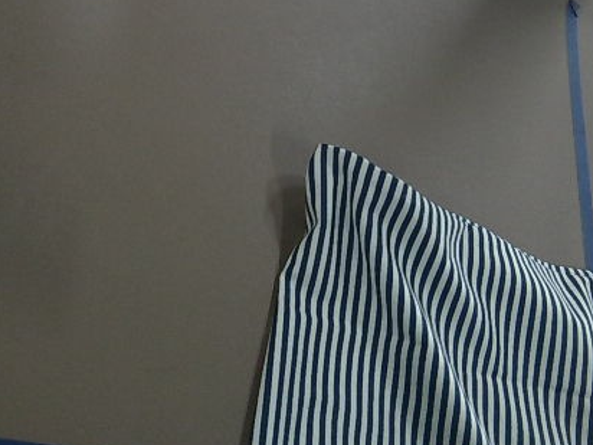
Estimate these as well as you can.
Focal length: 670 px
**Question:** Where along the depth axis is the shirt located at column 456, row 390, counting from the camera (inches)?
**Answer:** about 13.2 in

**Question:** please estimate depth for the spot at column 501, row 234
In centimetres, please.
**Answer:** about 40.1 cm

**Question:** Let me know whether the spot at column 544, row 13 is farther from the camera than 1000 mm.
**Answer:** no

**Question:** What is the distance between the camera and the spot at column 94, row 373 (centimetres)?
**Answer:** about 28.9 cm

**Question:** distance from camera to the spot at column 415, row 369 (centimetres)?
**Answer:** about 33.8 cm

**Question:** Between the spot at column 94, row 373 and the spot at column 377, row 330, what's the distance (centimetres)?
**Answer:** about 14.0 cm

